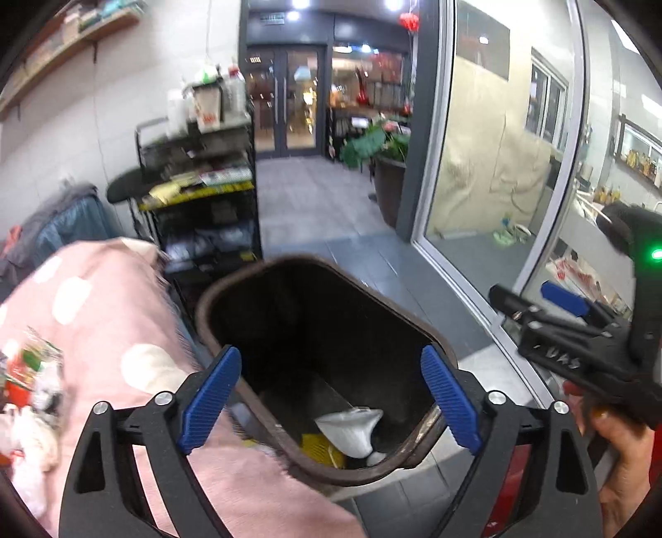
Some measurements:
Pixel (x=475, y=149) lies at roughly 1.304 m from the camera.
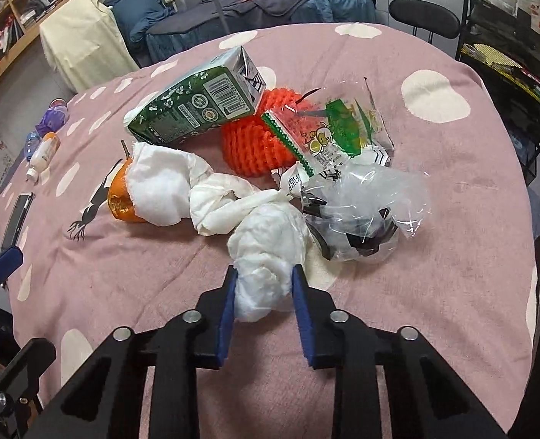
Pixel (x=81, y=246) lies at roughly 0.166 m from the camera.
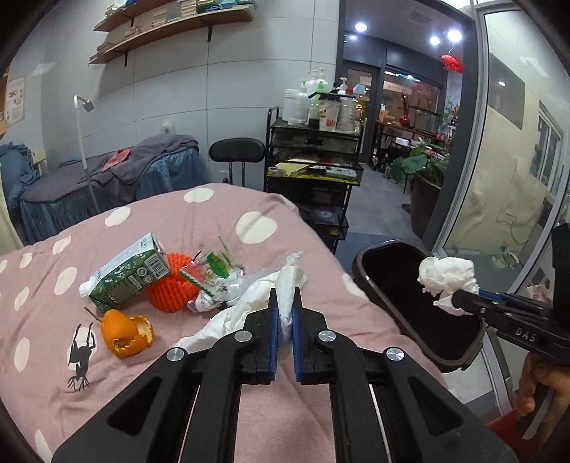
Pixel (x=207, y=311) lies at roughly 0.273 m from the camera.
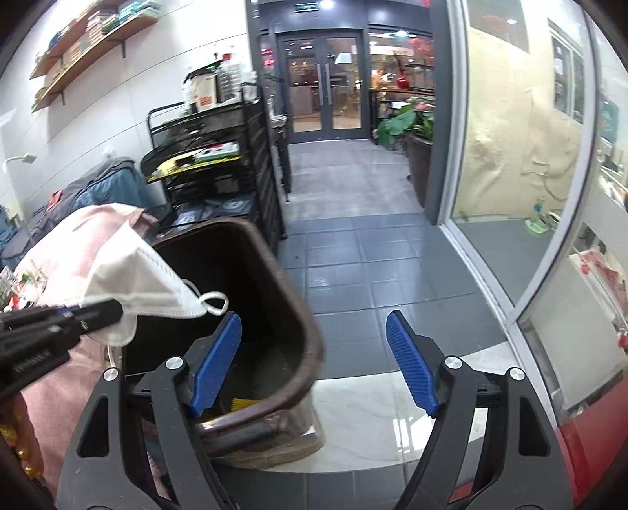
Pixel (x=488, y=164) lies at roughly 1.115 m from the camera.
